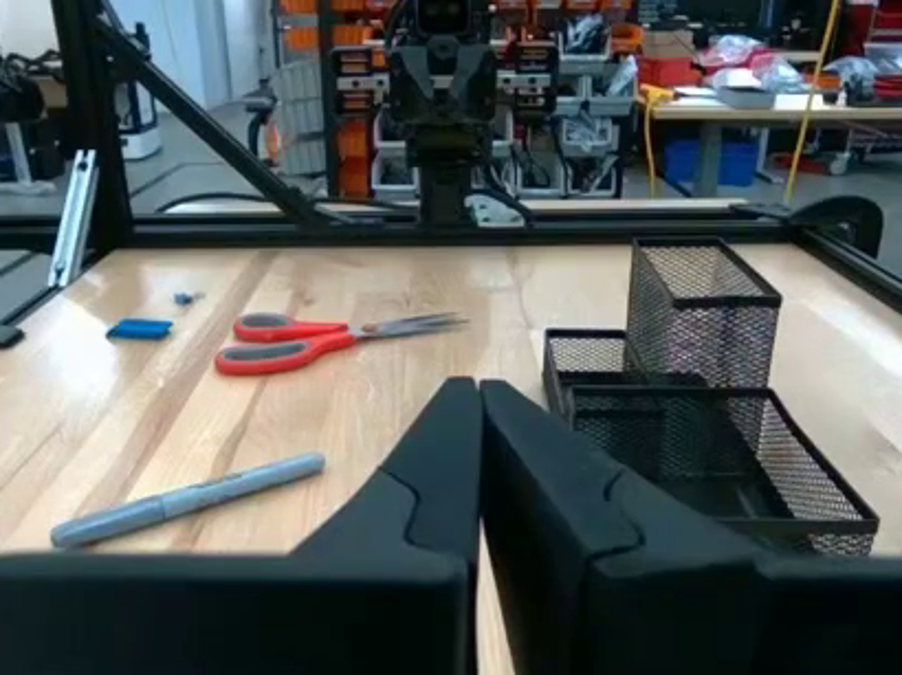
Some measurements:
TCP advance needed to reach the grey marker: 19.1 centimeters
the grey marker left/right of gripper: left
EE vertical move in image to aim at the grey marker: down
